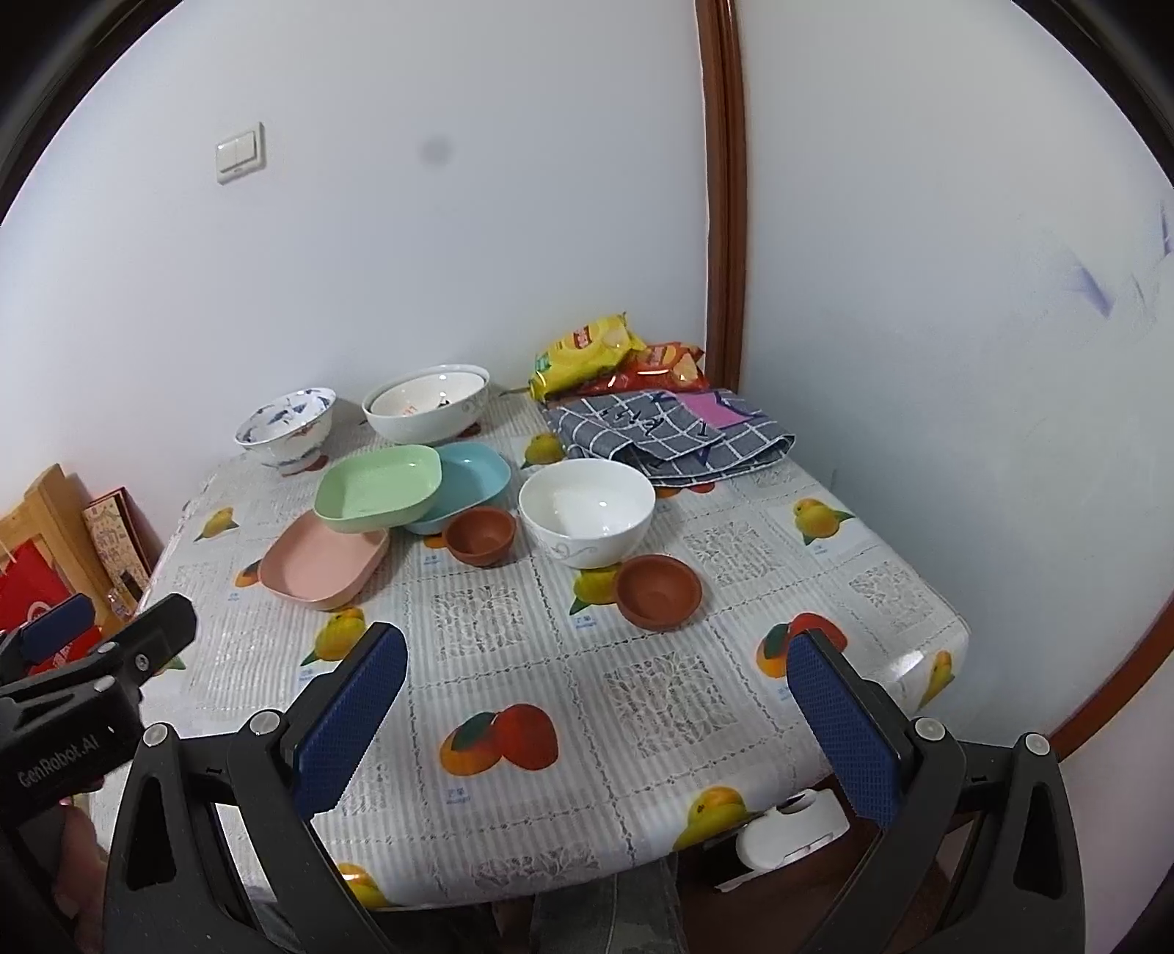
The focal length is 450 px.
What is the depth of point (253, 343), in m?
0.563
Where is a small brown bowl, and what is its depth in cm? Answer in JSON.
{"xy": [658, 591], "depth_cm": 37.8}
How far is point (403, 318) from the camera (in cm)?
64.5
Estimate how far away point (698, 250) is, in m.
0.731
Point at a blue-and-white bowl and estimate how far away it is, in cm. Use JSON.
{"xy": [279, 419], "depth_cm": 61.4}
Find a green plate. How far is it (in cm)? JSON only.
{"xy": [381, 488], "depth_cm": 47.4}
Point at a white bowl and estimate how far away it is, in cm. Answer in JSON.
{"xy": [588, 508], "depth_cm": 45.0}
